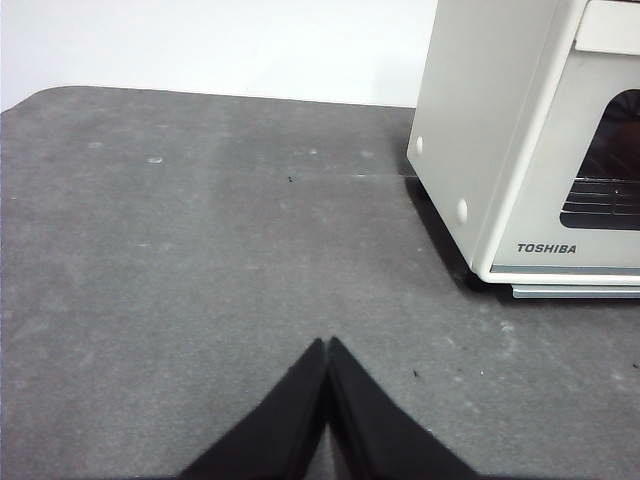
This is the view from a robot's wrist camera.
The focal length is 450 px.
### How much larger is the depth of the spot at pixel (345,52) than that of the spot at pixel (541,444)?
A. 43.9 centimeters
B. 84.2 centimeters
A

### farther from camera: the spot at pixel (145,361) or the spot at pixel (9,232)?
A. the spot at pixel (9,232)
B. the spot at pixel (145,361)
A

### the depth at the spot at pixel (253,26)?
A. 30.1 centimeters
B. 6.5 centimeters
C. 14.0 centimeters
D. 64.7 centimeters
D

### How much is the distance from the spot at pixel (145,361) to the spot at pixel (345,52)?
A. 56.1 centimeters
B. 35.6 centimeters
A

